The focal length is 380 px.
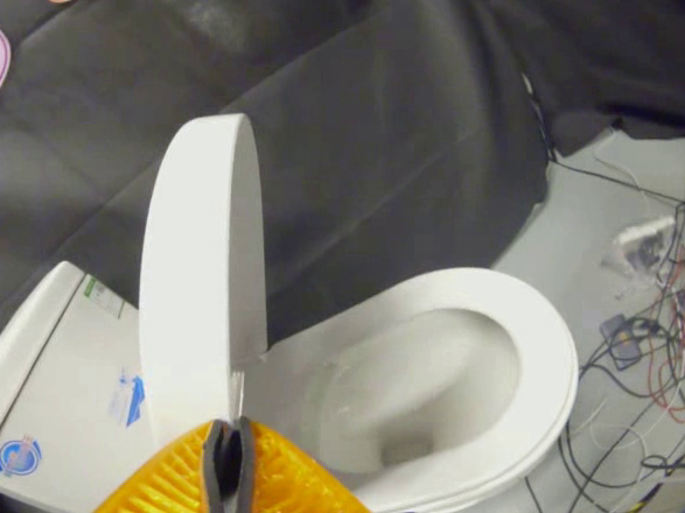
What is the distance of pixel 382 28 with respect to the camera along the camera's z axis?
651 millimetres

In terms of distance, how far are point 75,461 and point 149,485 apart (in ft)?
0.965

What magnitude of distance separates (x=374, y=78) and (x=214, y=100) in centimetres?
32.2

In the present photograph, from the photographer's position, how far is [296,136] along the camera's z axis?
65.4 cm

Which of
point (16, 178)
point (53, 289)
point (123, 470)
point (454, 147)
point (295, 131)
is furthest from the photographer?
point (454, 147)

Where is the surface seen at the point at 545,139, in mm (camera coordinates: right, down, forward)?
(642, -400, 992)

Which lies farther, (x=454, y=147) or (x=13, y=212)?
(x=454, y=147)

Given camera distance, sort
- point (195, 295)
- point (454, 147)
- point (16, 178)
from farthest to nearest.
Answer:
1. point (454, 147)
2. point (16, 178)
3. point (195, 295)

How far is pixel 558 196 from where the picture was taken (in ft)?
3.272

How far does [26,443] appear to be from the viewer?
21.0 centimetres

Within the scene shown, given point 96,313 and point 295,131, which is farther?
point 295,131

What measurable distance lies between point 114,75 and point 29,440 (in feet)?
1.941

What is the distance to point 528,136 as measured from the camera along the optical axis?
0.903 m

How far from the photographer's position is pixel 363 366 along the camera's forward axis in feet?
1.561

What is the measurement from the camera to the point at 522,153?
0.902 meters

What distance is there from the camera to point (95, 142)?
49.1 cm

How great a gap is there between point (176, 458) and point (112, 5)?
686 mm

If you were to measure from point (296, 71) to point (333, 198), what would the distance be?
28.4cm

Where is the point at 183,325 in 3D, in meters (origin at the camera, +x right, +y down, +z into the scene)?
(-0.055, 0.028, 0.124)

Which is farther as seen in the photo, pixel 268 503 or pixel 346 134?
pixel 346 134

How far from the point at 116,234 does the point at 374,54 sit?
2.069 ft

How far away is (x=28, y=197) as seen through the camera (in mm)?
460

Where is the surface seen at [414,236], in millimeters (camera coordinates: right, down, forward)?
(164, -53, 851)
